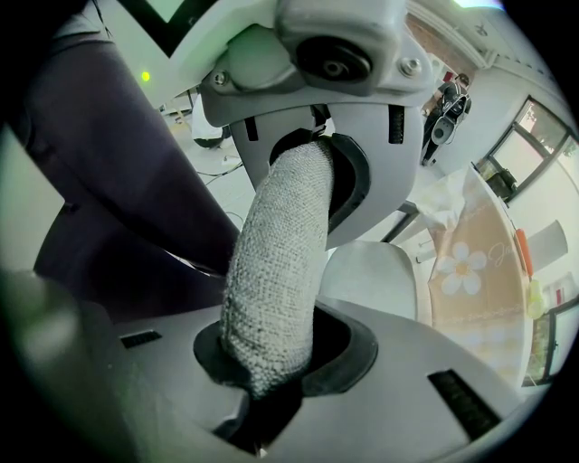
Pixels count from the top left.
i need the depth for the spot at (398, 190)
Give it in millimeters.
76
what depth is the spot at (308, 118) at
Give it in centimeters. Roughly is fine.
7
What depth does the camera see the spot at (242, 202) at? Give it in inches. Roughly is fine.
42
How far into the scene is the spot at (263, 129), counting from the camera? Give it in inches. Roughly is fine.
3
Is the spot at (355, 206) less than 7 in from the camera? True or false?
true
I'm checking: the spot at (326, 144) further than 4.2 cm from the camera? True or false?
true
